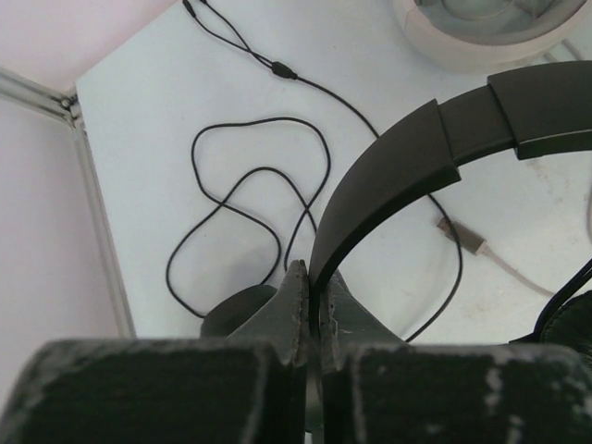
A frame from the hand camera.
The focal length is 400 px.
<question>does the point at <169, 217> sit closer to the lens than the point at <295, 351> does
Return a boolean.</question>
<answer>False</answer>
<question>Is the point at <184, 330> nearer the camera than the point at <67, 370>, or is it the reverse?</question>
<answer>point at <67, 370></answer>
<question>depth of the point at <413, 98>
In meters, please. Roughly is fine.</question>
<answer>0.41</answer>
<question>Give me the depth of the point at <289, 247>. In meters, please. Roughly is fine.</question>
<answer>0.44</answer>
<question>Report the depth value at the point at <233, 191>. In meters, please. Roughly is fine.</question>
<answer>0.49</answer>
